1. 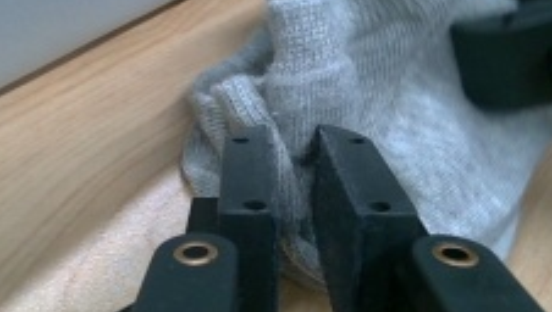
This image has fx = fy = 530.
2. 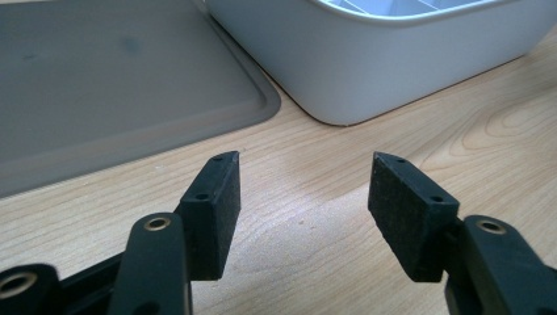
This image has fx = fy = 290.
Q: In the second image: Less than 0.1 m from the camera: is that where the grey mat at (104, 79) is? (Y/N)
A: N
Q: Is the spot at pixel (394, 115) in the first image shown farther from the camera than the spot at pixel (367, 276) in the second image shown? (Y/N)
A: N
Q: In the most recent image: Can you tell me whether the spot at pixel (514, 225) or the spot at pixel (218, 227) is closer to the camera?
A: the spot at pixel (218, 227)
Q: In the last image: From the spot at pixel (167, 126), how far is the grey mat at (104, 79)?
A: 0.071 m
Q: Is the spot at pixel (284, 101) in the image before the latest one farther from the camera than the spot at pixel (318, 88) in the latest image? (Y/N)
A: N
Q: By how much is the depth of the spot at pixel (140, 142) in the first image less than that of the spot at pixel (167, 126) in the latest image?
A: 0.056 m
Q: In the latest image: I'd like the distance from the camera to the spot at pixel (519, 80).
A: 0.270 m
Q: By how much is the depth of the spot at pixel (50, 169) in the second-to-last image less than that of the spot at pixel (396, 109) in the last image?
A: 0.103 m
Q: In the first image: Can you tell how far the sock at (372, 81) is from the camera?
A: 0.102 m
